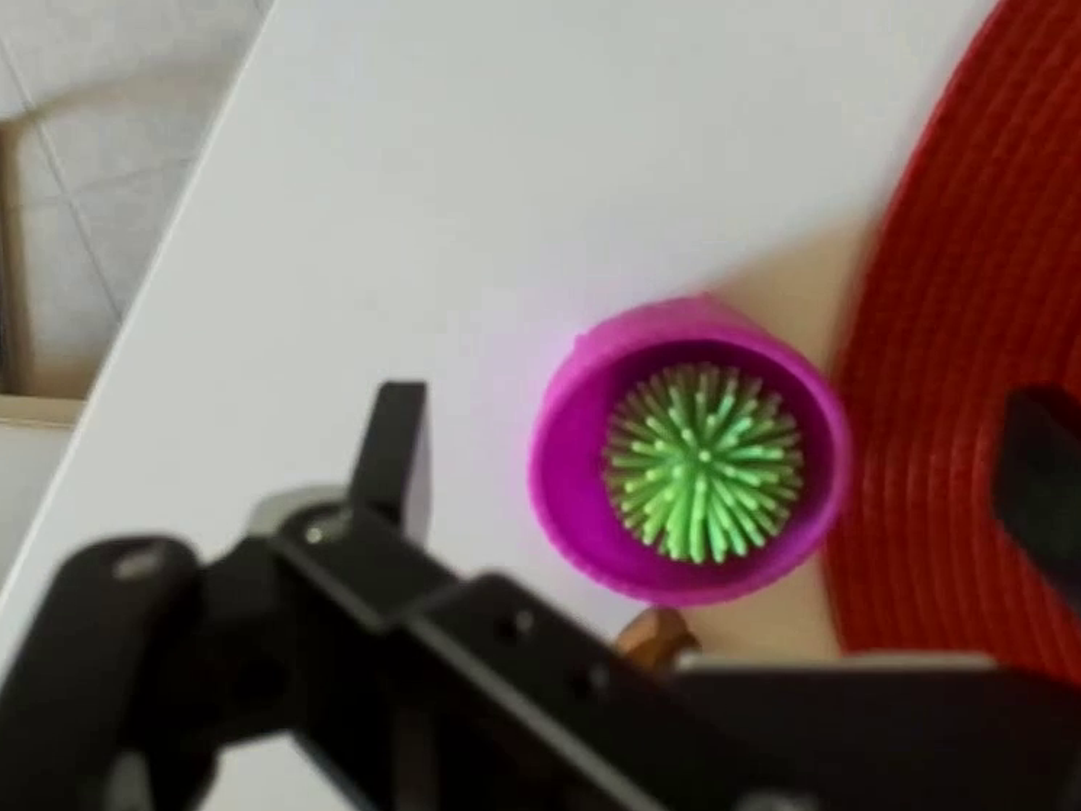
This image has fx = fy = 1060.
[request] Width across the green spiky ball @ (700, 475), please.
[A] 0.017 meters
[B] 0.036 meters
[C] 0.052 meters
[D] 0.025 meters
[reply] [B] 0.036 meters
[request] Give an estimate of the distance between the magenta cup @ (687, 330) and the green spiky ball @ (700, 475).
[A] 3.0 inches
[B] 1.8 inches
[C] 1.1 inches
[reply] [C] 1.1 inches
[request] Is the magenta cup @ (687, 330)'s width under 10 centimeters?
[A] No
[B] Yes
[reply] [B] Yes
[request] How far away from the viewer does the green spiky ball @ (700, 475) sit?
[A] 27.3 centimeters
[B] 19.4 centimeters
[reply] [B] 19.4 centimeters
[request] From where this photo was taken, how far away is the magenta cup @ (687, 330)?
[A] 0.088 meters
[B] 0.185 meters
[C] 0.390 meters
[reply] [B] 0.185 meters
